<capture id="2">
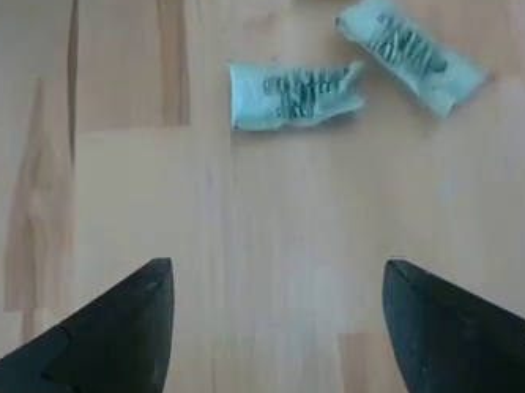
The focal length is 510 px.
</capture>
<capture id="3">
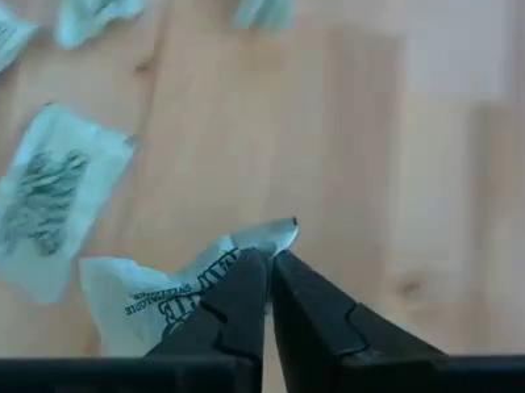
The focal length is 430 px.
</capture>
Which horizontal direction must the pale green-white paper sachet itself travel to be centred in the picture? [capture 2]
Left.
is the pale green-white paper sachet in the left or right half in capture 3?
Left.
